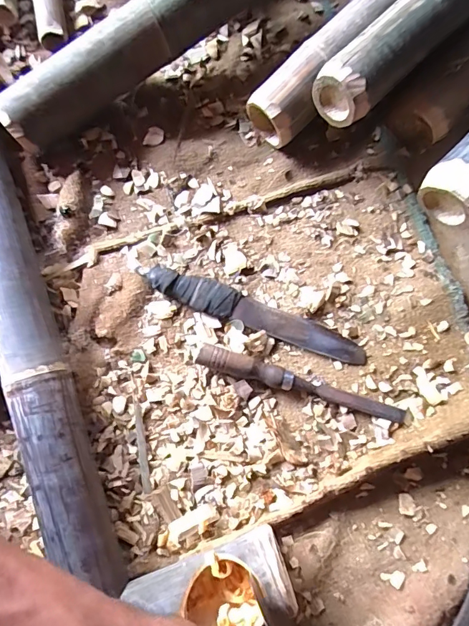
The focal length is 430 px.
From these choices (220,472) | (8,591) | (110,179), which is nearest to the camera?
(8,591)

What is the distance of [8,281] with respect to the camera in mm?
444

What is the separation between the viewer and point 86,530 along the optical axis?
403 millimetres

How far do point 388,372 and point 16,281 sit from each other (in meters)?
0.410

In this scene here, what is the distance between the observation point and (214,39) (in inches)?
21.85

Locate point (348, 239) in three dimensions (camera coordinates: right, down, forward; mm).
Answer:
(136, -87, 505)

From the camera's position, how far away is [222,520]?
456 mm

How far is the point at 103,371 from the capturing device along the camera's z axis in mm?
484

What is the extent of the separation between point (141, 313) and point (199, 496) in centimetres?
21.3

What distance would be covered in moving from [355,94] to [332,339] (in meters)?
0.255

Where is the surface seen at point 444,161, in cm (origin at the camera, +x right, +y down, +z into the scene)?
(19.8, -14.2, 39.4)

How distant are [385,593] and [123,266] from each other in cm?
45.1

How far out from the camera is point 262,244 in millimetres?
508

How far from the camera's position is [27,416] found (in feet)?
1.370

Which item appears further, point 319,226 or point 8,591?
point 319,226

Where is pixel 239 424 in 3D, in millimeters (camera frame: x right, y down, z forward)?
(6, 124, 475)

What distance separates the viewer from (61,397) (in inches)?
16.99

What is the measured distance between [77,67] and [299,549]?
0.570 m

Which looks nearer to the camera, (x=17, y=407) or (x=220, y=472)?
(x=17, y=407)

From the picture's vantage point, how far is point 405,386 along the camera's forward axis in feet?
1.544

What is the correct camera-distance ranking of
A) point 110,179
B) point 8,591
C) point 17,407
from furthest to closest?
point 110,179 > point 17,407 > point 8,591

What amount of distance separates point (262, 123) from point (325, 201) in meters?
0.127

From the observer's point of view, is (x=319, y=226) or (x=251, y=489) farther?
(x=319, y=226)
